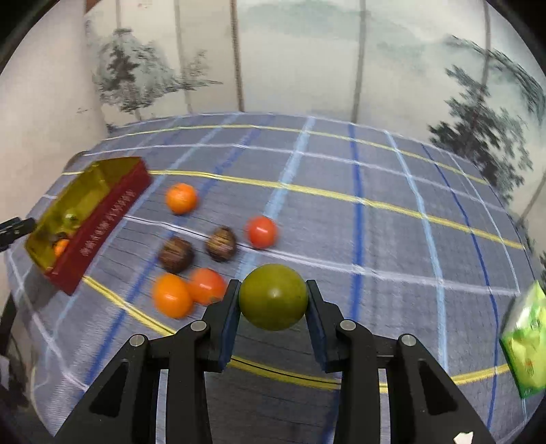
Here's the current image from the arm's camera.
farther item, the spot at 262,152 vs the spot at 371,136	spot at 371,136
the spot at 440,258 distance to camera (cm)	19.2
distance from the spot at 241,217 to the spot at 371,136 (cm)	39.0
